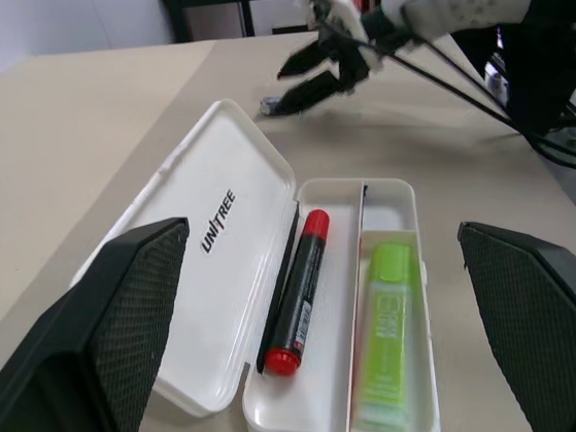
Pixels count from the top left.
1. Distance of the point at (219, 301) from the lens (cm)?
21.6 cm
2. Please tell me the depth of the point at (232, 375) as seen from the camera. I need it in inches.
7.9 in
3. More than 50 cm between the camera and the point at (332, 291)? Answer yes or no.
no
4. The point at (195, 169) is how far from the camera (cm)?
22.5 cm
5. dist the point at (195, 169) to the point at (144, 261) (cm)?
15.4 cm
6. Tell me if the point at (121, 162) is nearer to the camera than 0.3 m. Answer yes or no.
no
